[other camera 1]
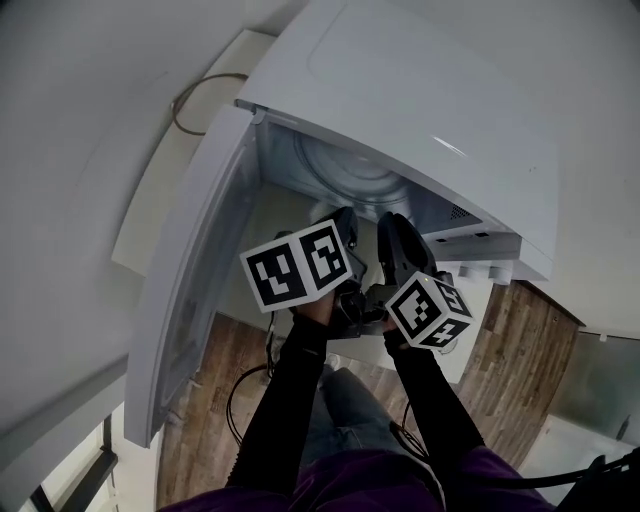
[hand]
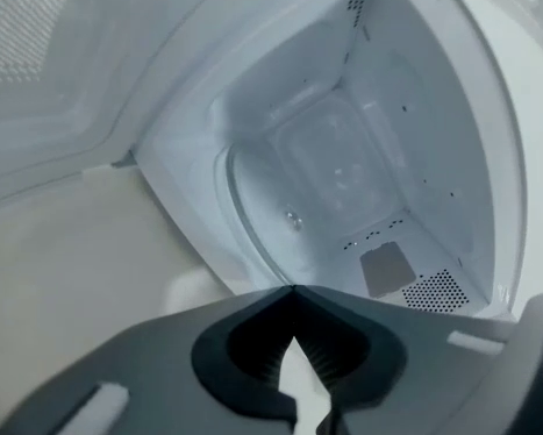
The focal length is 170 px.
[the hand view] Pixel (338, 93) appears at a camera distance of 24.8 cm.
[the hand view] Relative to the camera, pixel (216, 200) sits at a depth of 15.2 cm.
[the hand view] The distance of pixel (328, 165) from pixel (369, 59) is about 21.3 cm.
